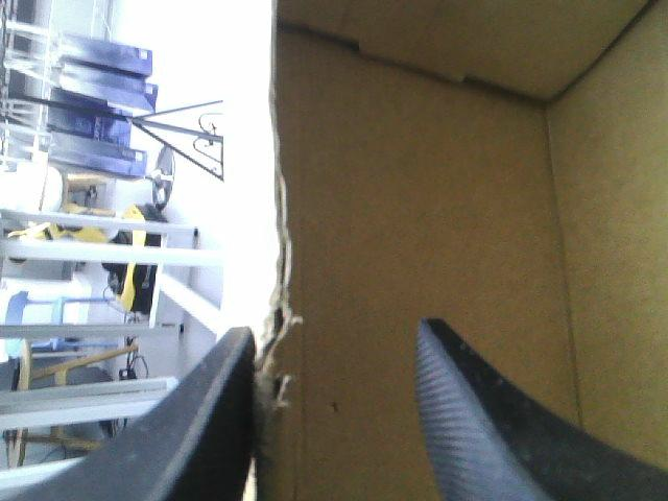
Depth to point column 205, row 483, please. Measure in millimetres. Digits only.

77

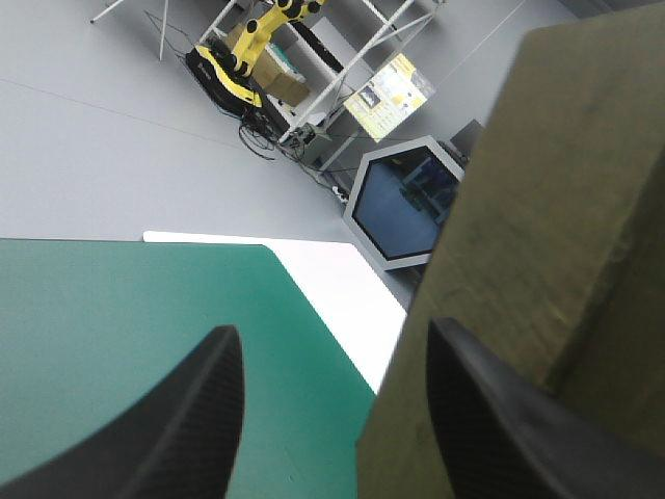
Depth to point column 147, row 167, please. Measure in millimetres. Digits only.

2865

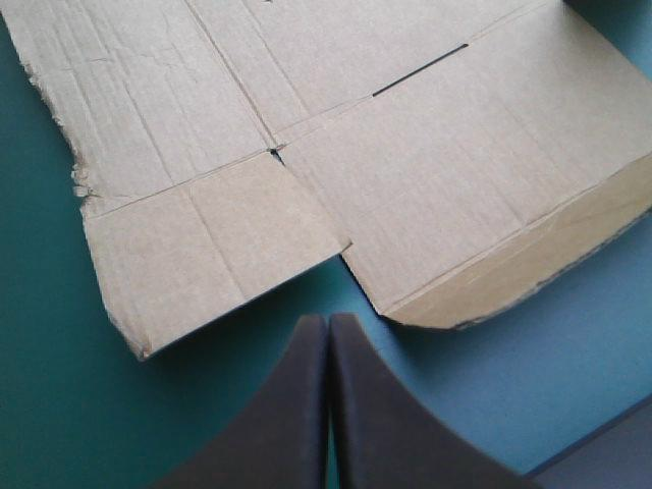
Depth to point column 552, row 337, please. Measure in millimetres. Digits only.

200

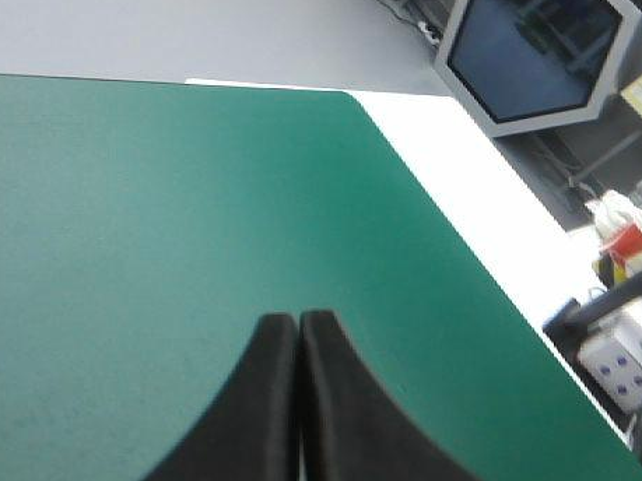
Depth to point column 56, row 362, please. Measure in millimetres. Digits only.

418

